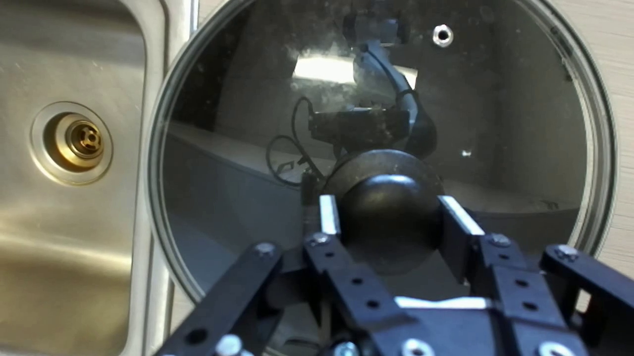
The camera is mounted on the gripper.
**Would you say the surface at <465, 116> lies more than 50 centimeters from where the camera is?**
No.

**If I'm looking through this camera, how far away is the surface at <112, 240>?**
~52.9 centimeters.

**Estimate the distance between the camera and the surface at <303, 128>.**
~20.0 centimeters.

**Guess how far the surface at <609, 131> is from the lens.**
~19.5 centimeters.

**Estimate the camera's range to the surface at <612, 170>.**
~20.1 centimeters.

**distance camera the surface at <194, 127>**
~20.4 centimeters.

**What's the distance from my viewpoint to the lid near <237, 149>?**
~20.5 centimeters.

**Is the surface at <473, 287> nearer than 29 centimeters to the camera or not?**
Yes.

